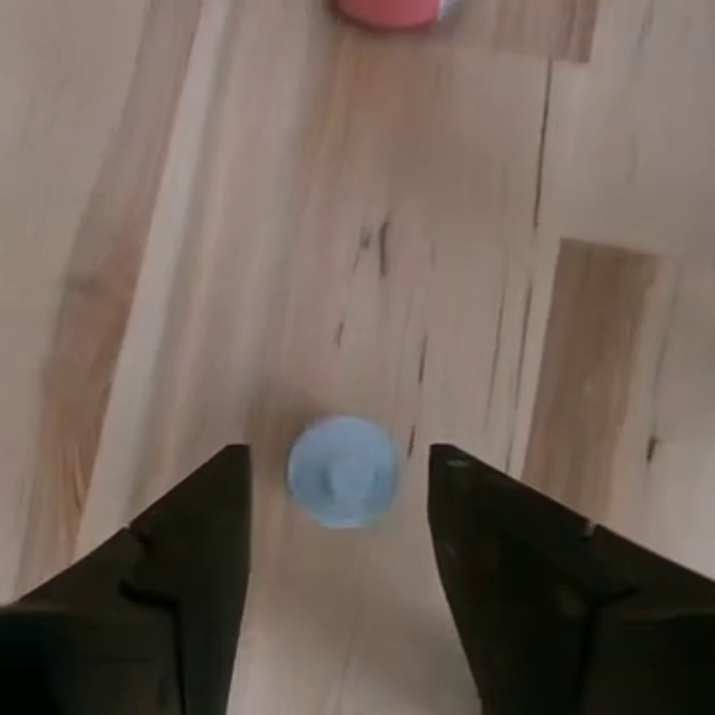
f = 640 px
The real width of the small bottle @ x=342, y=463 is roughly 0.8 inches.
